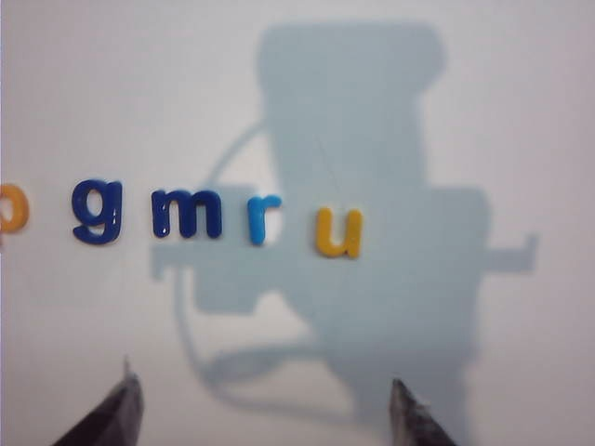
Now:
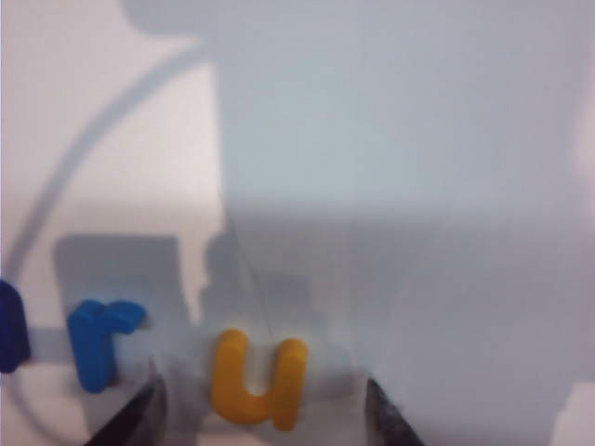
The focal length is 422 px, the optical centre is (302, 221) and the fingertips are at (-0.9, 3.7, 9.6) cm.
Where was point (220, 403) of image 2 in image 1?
[320, 243]
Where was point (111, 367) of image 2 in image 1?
[265, 231]
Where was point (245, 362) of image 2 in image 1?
[330, 225]
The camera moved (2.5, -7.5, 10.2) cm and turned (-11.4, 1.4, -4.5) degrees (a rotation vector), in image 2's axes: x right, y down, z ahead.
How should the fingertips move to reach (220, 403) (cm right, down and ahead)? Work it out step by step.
Same point in image 1: (320, 243)
Lens distortion: small
With the camera's turn undone = (320, 243) rotated by (11.4, -1.4, 4.5) degrees = (311, 160)
Shift in y = 160 - 403 = -243 px
Pixels from centre = 160 - 221 = -61 px
Depth = (focal length × move down - pixels from centre × move ahead) / shift = (422 × (-7.5) - (-61) × 10.2) / (-243) = (-3165 - (-622.2)) / (-243) = -2542.8 / (-243) = 10.5 cm
Right of the camera = (x - centre x) × depth / focal length = (220 - 302) × 10.5 / 422 = -2.0 cm
Down from the camera = (y - centre y) × depth / focal length = (403 - 221) × 10.5 / 422 = 4.5 cm
Offset = (right, down, depth) - fingertips = (-2.0, 4.5, 10.5) - (-0.9, 3.7, 9.6) = (-1.1, 0.8, 0.9) cm
Would closing now pinch that exact spot? maybe
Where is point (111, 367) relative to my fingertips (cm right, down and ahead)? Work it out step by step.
Same point in image 1: (265, 231)
Lens distortion: small
With the camera's turn undone = (265, 231) rotated by (11.4, -1.4, 4.5) degrees = (257, 143)
Shift in y = 143 - 367 = -224 px
Pixels from centre = 143 - 221 = -78 px
Depth = (focal length × move down - pixels from centre × move ahead) / shift = (422 × (-7.5) - (-78) × 10.2) / (-224) = (-3165 - (-795.6)) / (-224) = -2369.4 / (-224) = 10.6 cm
Right of the camera = (x - centre x) × depth / focal length = (111 - 302) × 10.6 / 422 = -4.8 cm
Down from the camera = (y - centre y) × depth / focal length = (367 - 221) × 10.6 / 422 = 3.7 cm
Offset = (right, down, depth) - fingertips = (-4.8, 3.7, 10.6) - (-0.9, 3.7, 9.6) = (-3.9, 0.0, 1.0) cm
Would closing now pinch that exact spot? maybe
